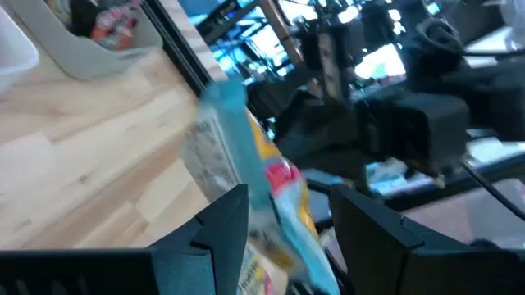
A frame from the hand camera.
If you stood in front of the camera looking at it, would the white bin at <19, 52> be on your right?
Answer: Yes
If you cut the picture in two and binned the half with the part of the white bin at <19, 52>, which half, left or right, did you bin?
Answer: Left
